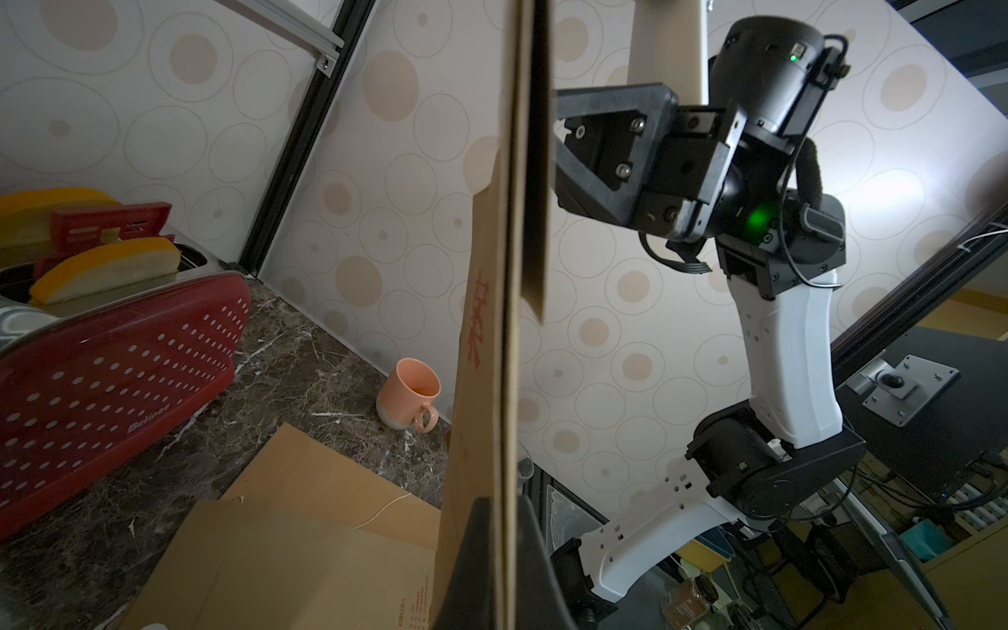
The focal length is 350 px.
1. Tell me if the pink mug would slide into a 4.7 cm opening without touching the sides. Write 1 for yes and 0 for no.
0
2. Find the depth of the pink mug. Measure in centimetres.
58.7
